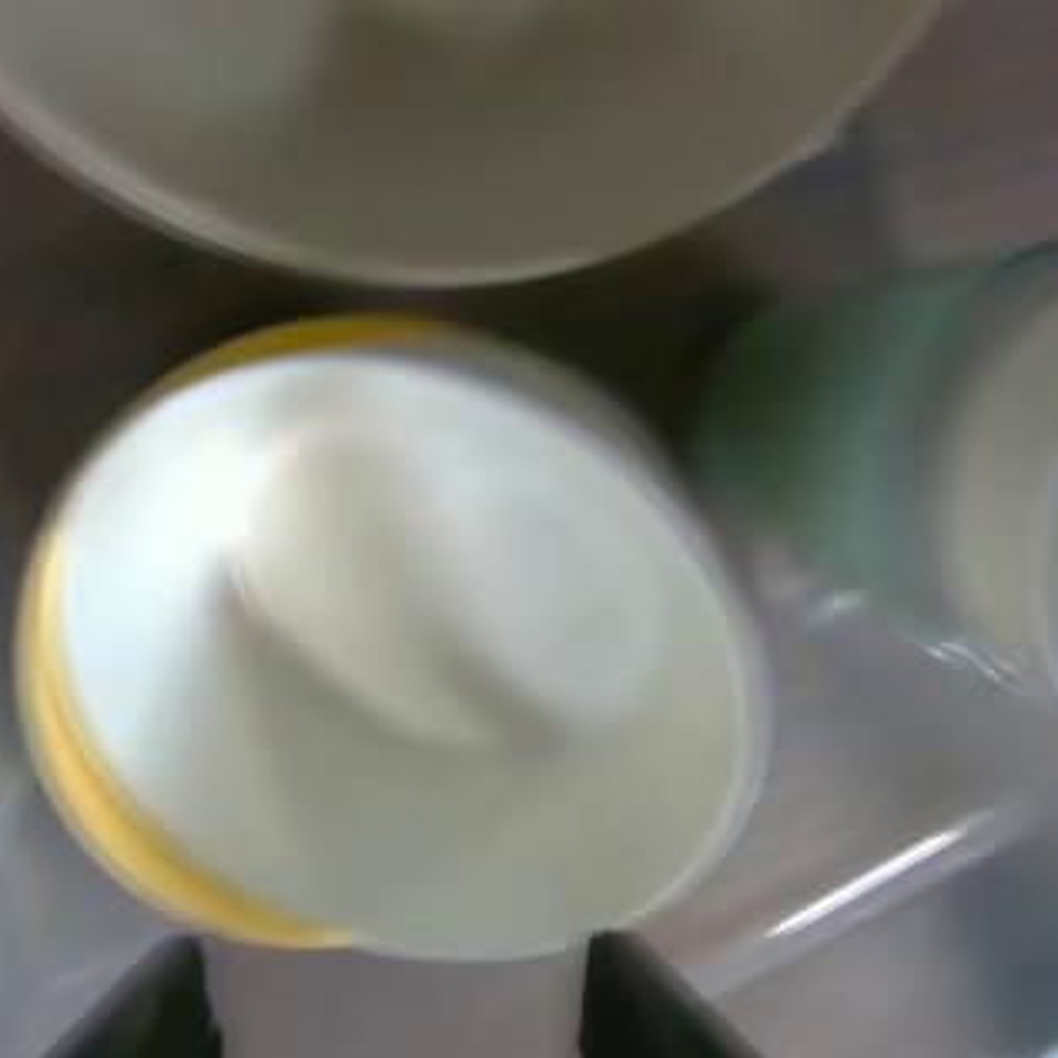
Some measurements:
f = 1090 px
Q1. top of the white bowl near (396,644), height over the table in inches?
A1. 4.1 inches

